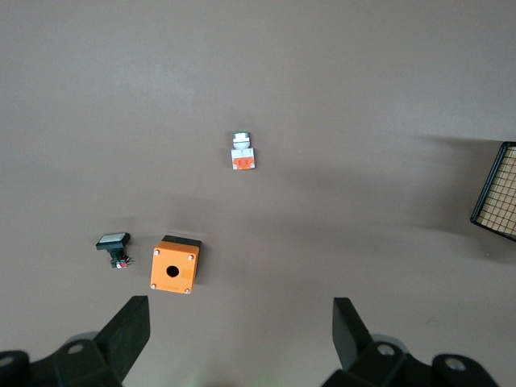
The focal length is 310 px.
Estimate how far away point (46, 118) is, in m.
0.532
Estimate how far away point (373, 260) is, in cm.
60.8
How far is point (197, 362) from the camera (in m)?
0.654
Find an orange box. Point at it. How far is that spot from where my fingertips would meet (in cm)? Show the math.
Where the fingertips would meet: pixel (240, 315), depth ≈ 16.4 cm
Orange box: pixel (176, 254), depth ≈ 53.0 cm
Ahead = object depth - fingertip depth = 53.0 - 16.4 = 36.6 cm
Right of the fingertips ≈ -13.3 cm
Down from the fingertips ≈ 3.5 cm
Total distance = sqrt(ahead^2 + right^2 + down^2) = sqrt(36.6^2 + (-13.3)^2 + 3.5^2) = 39.1 cm
